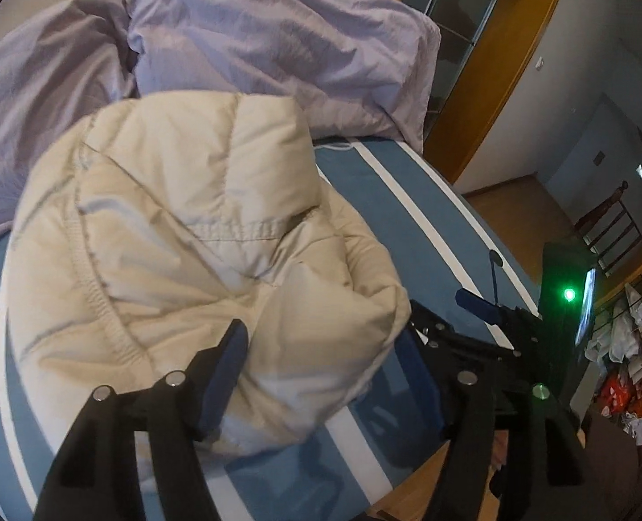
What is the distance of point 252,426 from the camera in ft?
0.303

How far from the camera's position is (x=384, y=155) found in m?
0.517

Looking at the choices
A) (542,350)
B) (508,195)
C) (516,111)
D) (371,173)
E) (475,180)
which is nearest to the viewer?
(542,350)

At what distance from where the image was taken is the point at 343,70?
0.394 m

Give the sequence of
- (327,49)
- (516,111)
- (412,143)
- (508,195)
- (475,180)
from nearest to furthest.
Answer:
(327,49)
(412,143)
(516,111)
(475,180)
(508,195)

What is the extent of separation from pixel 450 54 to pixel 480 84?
228mm

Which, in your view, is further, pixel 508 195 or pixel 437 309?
pixel 508 195

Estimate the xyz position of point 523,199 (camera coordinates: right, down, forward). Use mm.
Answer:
(2179, -649, 2297)

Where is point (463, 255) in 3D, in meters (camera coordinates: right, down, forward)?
(0.234, -0.008, 0.407)

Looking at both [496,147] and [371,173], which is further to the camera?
[496,147]

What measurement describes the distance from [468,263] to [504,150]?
66.35 inches

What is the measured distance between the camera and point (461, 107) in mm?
1204

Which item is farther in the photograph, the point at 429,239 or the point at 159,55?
the point at 429,239

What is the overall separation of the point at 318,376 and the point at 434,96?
1.623m

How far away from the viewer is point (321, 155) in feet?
1.503

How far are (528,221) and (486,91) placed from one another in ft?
5.311

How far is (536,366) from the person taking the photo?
0.112 m

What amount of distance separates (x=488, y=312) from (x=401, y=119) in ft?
1.548

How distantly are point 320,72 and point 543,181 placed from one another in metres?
4.166

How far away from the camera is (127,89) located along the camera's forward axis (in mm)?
266

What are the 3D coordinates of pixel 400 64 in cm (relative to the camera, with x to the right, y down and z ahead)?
(15.3, -37.8, 41.2)

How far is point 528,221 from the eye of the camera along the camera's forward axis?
2.068 meters

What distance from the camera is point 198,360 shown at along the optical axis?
7.9cm
